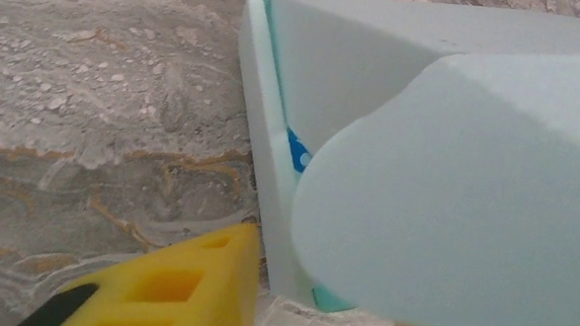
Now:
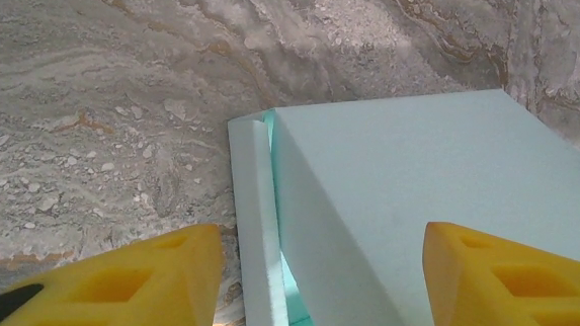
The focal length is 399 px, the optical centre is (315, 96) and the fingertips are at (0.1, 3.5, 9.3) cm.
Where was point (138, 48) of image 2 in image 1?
out of view
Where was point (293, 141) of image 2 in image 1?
[294, 1]
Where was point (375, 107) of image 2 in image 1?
[393, 2]
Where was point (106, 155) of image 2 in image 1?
[117, 67]
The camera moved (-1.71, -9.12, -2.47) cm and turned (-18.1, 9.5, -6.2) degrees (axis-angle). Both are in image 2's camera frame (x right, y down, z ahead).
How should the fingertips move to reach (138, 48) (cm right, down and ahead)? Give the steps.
Match in image 1: out of view, so can't triangulate
Depth ≈ 16.5 cm
Right of the camera = (x - centre x) · depth / focal length = (138 - 315) · 16.5 / 399 = -7.3 cm
Down from the camera = (y - centre y) · depth / focal length = (48 - 96) · 16.5 / 399 = -2.0 cm
From the fingertips = (right, down, depth) - fingertips = (-7.3, -2.0, 16.5) - (0.1, 3.5, 9.3) = (-7.4, -5.5, 7.2) cm
Would the fingertips close on that exact spot? no
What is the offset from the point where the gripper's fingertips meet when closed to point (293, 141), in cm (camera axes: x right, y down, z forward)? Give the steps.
Match in image 1: (294, 1)
Lens distortion: small
With the camera's turn undone = (294, 1) rotated by (18.1, -9.5, 6.2) degrees = (238, -159)
Shift in y = -159 - 141 = -300 px
Pixels from centre = -159 - 96 = -255 px
Depth = (focal length · move down - pixels from centre · move ahead) / shift = (399 · (-9.12) - (-255) · (-2.47)) / (-300) = (-3638.88 - 629.85) / (-300) = -4268.73 / (-300) = 14.2 cm
Right of the camera = (x - centre x) · depth / focal length = (293 - 315) · 14.2 / 399 = -0.8 cm
Down from the camera = (y - centre y) · depth / focal length = (141 - 96) · 14.2 / 399 = 1.6 cm
From the fingertips = (right, down, depth) - fingertips = (-0.8, 1.6, 14.2) - (0.1, 3.5, 9.3) = (-0.9, -1.9, 4.9) cm
Would the fingertips close on that exact spot? no
